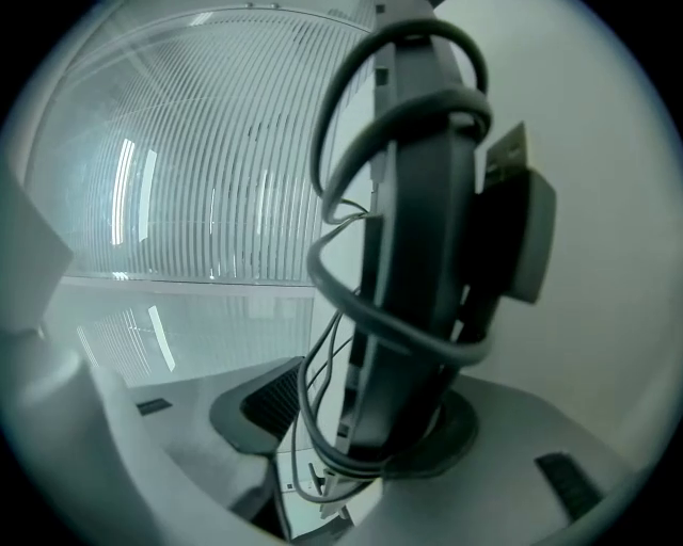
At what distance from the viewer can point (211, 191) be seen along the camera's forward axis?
0.29 metres

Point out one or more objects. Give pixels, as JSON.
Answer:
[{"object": "cable-wrapped", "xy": [329, 280]}]

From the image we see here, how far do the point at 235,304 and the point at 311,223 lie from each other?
0.30m

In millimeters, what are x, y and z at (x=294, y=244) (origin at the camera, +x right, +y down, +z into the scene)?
(-127, -80, 400)

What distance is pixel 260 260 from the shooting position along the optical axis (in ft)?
1.26

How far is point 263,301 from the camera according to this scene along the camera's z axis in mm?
407

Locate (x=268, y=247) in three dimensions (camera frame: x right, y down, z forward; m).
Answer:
(-0.188, -0.071, 0.381)

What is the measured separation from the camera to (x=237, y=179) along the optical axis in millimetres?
307

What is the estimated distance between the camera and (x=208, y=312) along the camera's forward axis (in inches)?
14.25

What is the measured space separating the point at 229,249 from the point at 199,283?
120 mm

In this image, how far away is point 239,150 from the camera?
28.8cm

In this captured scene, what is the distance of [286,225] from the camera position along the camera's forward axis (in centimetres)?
38.0

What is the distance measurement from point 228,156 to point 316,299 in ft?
1.38

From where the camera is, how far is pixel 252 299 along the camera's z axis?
15.58 inches

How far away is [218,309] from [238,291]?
94 mm

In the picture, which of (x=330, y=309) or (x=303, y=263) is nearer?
(x=330, y=309)
